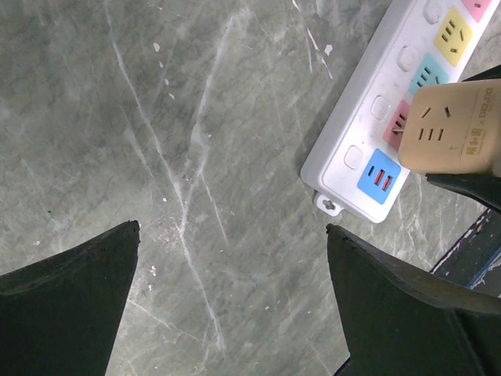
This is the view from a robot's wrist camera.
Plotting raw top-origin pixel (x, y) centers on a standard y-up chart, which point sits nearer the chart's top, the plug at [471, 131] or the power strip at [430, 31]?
the plug
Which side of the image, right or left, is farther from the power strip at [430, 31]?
left
